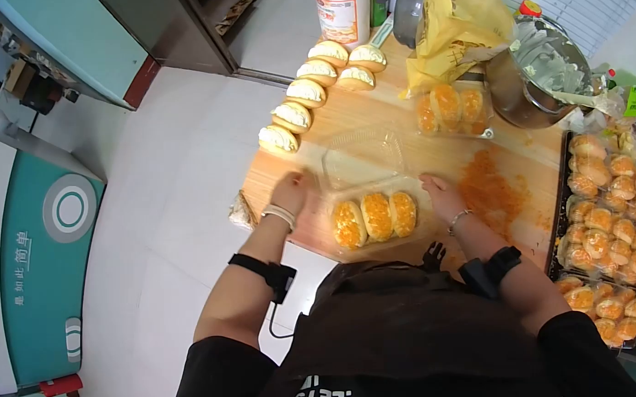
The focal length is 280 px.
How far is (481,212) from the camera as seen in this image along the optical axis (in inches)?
21.12

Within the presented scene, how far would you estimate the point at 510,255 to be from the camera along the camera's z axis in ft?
1.09

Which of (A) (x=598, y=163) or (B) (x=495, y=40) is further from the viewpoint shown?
(A) (x=598, y=163)

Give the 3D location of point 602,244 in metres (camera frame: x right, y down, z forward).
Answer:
(0.624, 0.109, 0.375)

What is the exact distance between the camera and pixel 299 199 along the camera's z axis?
0.51 meters

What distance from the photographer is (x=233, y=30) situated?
1605mm

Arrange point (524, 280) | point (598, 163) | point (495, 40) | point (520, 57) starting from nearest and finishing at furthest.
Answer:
point (524, 280), point (495, 40), point (598, 163), point (520, 57)

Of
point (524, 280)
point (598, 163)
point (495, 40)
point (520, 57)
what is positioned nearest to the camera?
point (524, 280)

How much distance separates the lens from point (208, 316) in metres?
0.34

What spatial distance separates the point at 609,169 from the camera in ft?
1.52

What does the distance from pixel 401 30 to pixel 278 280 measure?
2.004 ft

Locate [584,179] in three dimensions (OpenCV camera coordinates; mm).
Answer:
(629, -45, 445)

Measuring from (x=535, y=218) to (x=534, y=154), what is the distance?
161mm

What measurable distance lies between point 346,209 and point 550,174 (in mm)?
513

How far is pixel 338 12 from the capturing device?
521 millimetres

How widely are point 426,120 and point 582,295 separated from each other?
1.747 ft

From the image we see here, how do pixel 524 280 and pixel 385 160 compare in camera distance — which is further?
pixel 385 160

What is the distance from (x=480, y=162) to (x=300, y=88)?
1.454 ft

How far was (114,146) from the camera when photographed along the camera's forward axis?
1.63 meters

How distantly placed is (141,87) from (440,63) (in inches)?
78.72

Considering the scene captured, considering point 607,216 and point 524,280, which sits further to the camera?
point 607,216

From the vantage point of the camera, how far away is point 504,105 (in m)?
0.50

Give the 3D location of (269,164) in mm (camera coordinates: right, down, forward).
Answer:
(-108, -75, 622)
